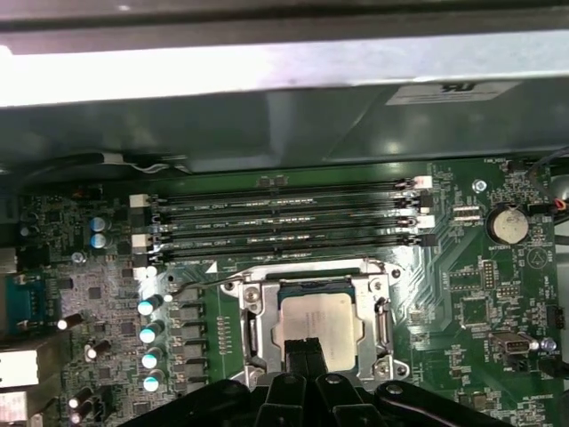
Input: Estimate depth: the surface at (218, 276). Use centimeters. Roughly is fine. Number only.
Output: 20
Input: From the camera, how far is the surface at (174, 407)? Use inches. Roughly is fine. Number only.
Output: 4
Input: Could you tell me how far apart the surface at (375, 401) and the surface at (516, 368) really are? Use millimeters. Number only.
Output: 147
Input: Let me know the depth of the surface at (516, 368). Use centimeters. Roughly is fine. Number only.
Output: 20
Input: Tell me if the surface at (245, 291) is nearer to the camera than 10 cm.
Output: no
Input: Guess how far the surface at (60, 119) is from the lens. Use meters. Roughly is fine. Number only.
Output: 0.10
